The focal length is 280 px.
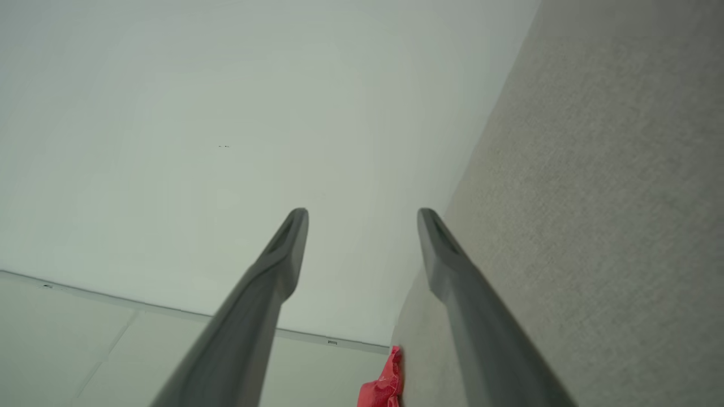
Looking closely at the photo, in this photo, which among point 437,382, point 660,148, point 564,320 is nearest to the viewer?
point 660,148

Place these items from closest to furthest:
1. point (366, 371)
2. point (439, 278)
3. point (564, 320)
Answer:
1. point (439, 278)
2. point (564, 320)
3. point (366, 371)

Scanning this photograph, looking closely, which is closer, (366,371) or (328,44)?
(328,44)

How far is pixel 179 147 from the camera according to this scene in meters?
0.672

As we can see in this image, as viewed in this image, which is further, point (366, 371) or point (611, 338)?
point (366, 371)

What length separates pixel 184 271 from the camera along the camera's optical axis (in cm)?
97.9

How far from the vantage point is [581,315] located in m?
0.171

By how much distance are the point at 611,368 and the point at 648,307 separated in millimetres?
42

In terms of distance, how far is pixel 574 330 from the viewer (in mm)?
174

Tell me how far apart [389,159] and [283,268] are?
56.2cm

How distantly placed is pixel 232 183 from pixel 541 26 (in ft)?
2.290

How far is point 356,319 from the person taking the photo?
3.388 feet

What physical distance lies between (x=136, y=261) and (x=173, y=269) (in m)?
0.140

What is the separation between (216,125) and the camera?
62.6 cm

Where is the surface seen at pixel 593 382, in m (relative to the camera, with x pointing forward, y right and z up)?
(0.156, 0.139, -0.109)

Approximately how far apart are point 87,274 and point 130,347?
380mm

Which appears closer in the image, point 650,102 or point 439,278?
point 439,278

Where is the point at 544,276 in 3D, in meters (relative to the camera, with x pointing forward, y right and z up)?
(0.209, 0.142, -0.058)

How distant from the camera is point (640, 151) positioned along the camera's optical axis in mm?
152

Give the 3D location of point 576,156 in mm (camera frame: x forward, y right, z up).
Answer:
(199, 159, 33)

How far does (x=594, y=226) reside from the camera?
6.83 inches

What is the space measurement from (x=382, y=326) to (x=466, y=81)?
2.901 ft

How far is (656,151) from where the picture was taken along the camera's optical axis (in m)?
0.143
